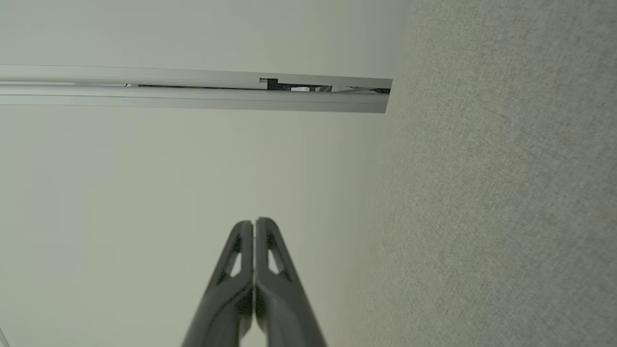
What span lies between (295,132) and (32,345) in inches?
36.82

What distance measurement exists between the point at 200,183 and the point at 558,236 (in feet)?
2.15

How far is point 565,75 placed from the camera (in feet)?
0.58

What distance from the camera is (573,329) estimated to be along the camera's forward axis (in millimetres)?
157

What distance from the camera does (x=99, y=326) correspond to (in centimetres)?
84.3

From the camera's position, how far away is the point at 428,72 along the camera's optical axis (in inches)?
12.01

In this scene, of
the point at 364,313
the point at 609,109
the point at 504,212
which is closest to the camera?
the point at 609,109

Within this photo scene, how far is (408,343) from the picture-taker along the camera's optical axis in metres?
0.29

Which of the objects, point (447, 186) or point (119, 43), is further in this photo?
point (119, 43)

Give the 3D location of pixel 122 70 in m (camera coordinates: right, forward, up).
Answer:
(-0.345, 0.623, 0.193)

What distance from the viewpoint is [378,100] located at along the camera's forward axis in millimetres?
717

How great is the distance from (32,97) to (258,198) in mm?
488

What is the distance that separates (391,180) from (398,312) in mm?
121

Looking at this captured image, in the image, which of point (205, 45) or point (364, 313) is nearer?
point (364, 313)

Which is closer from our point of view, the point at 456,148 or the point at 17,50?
the point at 456,148

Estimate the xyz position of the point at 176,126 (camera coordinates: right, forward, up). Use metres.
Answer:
(-0.264, 0.680, 0.095)

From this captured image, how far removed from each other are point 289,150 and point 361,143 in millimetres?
145

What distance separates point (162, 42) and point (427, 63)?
0.50 metres

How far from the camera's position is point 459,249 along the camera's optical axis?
0.24 m

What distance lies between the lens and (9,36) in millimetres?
567

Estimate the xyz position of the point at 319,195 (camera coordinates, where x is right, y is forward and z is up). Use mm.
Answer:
(21, 774, -46)

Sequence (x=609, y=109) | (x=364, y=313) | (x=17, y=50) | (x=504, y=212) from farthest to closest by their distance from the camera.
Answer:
(x=17, y=50)
(x=364, y=313)
(x=504, y=212)
(x=609, y=109)

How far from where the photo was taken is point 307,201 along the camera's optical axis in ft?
2.55
